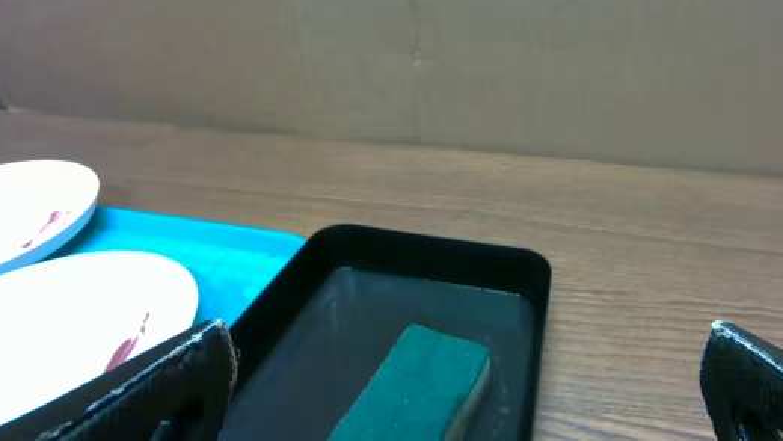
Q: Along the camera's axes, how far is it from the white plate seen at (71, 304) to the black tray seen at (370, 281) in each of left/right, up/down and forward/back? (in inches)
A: right 8.5 inches, up 0.4 inches and forward 1.3 inches
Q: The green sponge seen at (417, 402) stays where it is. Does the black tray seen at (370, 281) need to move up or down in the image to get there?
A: down
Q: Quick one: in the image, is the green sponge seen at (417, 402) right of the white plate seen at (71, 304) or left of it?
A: right
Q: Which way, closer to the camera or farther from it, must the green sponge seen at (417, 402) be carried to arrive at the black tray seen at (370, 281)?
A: farther
